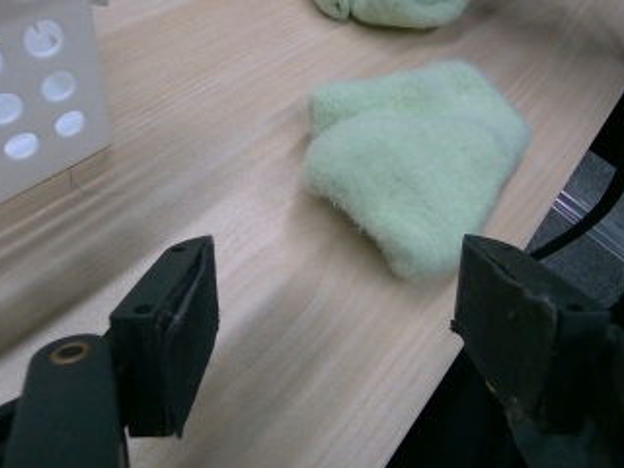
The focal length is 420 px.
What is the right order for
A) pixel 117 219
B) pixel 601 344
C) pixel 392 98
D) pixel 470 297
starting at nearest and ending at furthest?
pixel 601 344, pixel 470 297, pixel 117 219, pixel 392 98

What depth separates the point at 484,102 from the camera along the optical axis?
0.610ft

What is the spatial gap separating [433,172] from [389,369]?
0.07 m

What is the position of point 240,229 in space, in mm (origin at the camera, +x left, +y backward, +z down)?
(25, -150, -2)

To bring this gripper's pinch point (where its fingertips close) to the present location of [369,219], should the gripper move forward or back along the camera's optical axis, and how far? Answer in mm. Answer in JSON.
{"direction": "forward", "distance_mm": 25}

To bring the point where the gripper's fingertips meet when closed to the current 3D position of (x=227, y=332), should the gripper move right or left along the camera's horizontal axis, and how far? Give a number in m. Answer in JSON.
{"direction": "left", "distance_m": 0.035}

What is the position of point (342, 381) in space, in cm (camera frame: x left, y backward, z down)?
(-0.9, -13.4, 4.7)

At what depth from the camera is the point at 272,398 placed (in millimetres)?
126

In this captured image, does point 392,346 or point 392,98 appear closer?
point 392,346

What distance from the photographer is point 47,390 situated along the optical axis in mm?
56

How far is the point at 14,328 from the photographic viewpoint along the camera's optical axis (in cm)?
11.7

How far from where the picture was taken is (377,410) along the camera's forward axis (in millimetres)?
132

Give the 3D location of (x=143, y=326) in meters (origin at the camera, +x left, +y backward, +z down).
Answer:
(0.026, -0.065, 0.014)

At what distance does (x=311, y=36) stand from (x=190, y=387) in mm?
186

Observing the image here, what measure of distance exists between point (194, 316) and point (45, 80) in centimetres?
7.9

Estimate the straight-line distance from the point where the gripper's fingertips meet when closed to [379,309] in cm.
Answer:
4.3

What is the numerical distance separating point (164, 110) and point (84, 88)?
0.05 meters

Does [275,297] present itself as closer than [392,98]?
Yes

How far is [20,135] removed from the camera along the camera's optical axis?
0.12 m

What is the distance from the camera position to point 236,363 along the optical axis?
0.420 feet

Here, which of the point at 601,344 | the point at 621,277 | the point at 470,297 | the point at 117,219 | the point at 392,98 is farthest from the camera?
the point at 621,277

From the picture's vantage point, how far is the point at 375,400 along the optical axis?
0.13 meters

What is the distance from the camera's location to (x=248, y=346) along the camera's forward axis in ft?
0.43

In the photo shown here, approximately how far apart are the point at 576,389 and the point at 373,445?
0.248 feet

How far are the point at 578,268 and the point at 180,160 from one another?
1.05 metres

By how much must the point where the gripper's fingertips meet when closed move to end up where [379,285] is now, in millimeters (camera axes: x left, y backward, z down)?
(-16, -40, 11)
